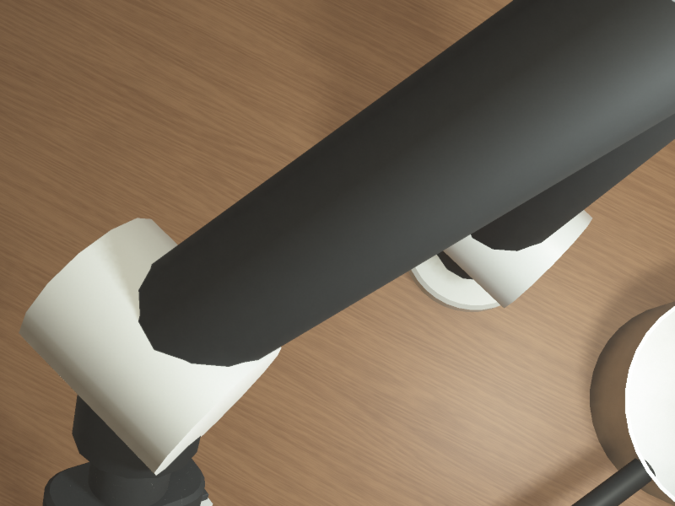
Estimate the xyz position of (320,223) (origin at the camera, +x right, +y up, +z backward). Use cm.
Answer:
(-0.8, 1.4, -39.9)

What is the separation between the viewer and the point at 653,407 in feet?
2.717

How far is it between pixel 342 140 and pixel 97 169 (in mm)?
531

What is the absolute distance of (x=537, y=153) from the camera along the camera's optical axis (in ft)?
1.173

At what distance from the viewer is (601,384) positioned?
799mm

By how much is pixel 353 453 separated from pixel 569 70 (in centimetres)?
56.3

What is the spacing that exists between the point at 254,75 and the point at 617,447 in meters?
0.502

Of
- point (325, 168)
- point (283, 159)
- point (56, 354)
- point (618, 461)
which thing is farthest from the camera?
point (283, 159)

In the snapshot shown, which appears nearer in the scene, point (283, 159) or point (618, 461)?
point (618, 461)

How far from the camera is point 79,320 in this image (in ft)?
1.512

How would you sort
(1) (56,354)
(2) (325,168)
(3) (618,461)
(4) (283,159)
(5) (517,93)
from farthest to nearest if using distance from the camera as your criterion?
(4) (283,159)
(3) (618,461)
(1) (56,354)
(2) (325,168)
(5) (517,93)

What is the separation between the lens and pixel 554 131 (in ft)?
1.147

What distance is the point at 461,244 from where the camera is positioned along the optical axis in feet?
2.212

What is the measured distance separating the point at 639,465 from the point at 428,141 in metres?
0.464

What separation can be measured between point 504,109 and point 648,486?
520 mm

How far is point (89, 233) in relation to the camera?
86.0 cm

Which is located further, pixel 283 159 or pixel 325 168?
pixel 283 159

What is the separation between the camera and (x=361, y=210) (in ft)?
1.273

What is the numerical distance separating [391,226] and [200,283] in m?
0.109

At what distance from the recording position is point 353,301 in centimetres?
43.7

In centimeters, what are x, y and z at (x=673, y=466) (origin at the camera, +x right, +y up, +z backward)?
(32.1, -20.4, -82.0)

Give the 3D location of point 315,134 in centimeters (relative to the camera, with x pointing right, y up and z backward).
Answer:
(-2.2, 12.0, -87.3)

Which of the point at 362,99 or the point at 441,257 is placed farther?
the point at 362,99
